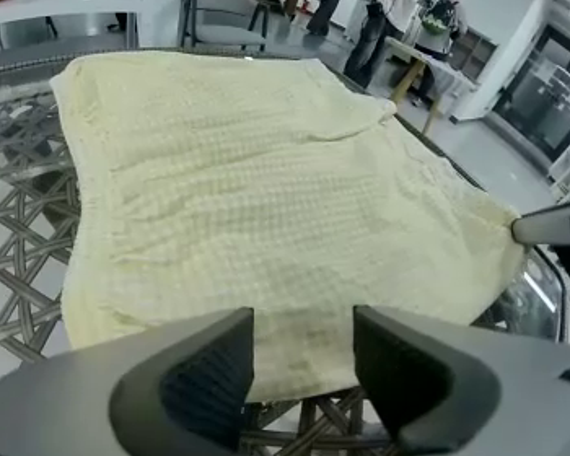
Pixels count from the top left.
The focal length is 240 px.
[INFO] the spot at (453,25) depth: 71.0 inches
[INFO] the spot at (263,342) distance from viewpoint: 4.1 inches
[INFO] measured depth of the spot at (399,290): 5.5 inches
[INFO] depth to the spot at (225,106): 7.7 inches
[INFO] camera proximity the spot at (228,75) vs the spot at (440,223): the spot at (440,223)
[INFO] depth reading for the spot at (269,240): 5.2 inches
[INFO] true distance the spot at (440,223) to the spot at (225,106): 8.5 inches
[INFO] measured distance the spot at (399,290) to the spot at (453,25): 129.5 inches
